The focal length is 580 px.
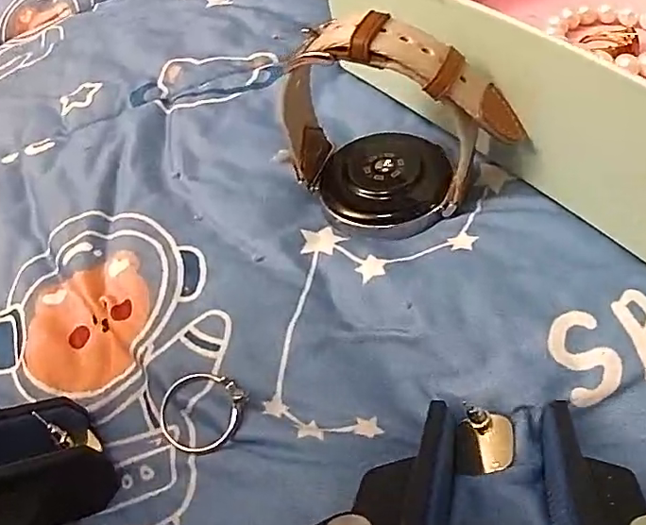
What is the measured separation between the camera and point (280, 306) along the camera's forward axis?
146 mm

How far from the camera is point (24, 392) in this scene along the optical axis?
0.470 ft

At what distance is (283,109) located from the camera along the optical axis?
156mm

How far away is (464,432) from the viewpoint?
11.3 centimetres

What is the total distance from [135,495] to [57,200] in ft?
0.38

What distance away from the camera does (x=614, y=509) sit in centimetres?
7.7

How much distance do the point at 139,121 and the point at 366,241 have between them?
114mm

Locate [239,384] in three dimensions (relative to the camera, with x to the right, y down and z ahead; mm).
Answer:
(-20, 28, 133)

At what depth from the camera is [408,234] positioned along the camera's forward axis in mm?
155

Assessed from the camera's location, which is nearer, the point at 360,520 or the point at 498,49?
the point at 360,520

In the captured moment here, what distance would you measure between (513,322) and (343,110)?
0.10 metres

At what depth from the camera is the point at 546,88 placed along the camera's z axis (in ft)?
0.42

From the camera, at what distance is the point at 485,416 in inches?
4.50

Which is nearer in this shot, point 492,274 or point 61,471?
point 61,471

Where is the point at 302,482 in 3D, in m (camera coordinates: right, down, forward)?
(-0.006, 0.045, 0.114)

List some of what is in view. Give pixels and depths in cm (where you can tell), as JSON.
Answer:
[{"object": "wristwatch", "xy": [385, 130], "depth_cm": 18.8}, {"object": "pearl bracelet", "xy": [637, 37]}]

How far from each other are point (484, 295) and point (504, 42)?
0.208ft

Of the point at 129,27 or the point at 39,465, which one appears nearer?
the point at 39,465
